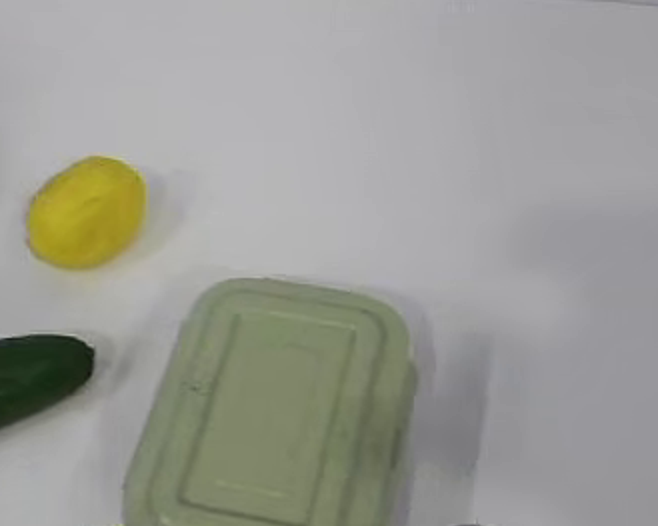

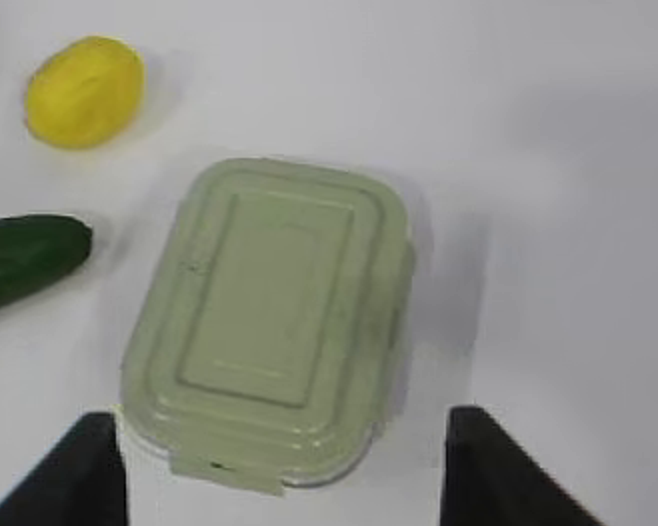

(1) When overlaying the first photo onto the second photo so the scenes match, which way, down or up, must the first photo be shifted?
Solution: up
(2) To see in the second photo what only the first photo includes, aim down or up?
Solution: up
